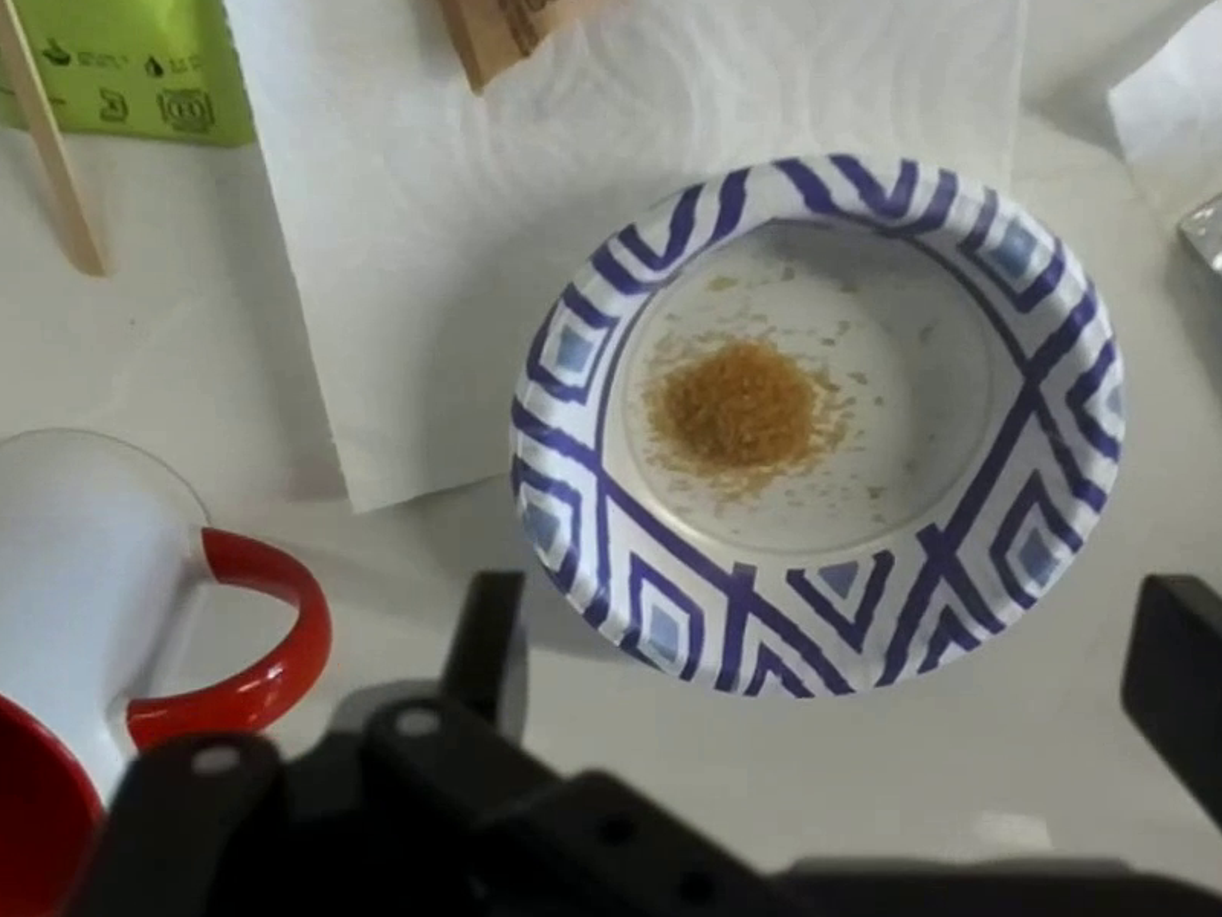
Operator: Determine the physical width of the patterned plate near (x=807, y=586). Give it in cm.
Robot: Around 14.8 cm
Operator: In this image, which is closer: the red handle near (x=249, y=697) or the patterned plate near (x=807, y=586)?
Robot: The red handle
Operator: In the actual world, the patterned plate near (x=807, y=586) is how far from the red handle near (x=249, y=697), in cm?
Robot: Around 15.7 cm
